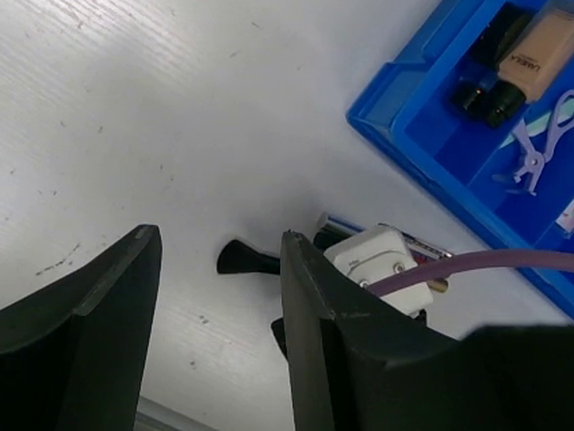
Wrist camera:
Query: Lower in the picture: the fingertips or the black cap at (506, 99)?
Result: the fingertips
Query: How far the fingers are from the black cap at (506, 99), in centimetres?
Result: 30.2 cm
